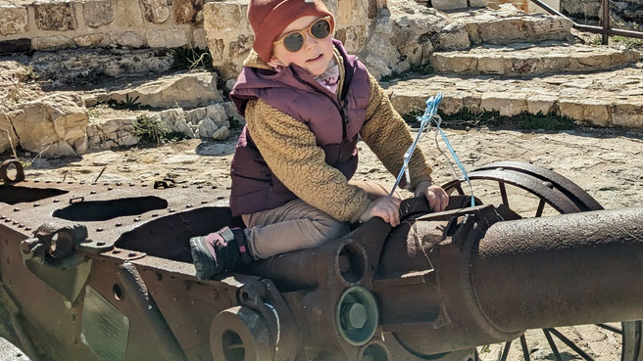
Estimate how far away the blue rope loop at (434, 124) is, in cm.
232.0
